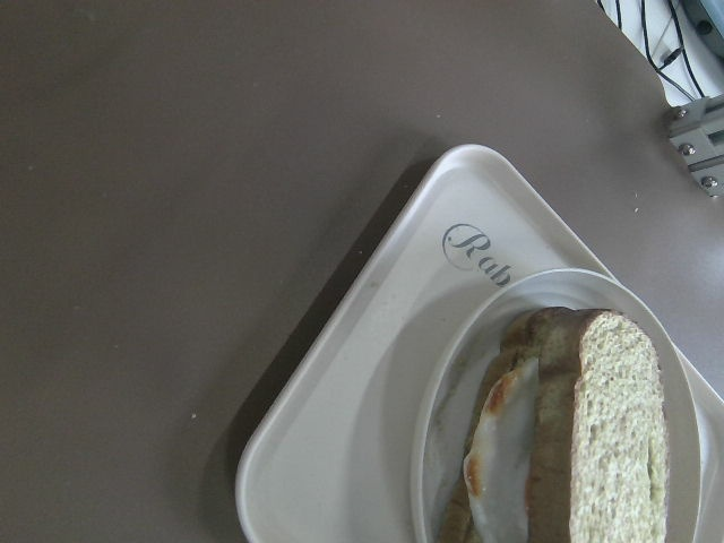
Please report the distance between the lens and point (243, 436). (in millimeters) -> That's 211 millimeters.
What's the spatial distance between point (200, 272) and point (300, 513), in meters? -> Around 0.106 meters, point to point.
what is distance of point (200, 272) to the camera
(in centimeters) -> It's 21.1 centimeters away.
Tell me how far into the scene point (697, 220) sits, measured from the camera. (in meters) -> 0.383 meters.
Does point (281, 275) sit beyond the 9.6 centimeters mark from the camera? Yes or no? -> Yes
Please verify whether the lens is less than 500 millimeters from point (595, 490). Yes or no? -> Yes
